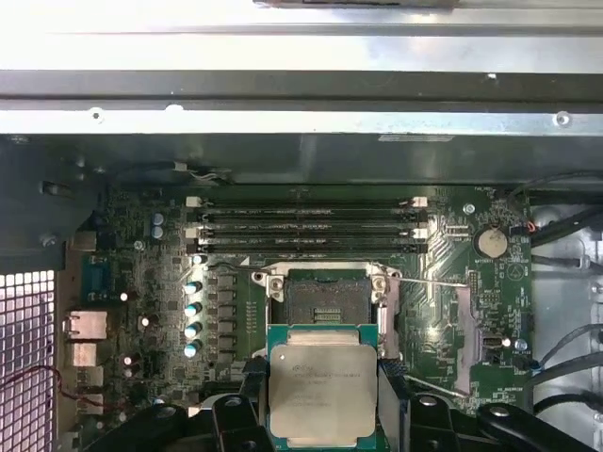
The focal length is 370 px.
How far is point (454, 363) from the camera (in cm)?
25.7
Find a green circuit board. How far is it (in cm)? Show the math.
Pixel: (430, 233)
Endpoints: (82, 294), (530, 300)
Span in the image = √((530 - 82)² + (300 - 294)²) = 448 px
Actual span ≈ 30.7 cm
Depth = focal length × actual span / span in the image = 370 × 30.7 / 448 = 25.4 cm
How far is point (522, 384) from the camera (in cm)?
25.7
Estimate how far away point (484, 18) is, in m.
0.29
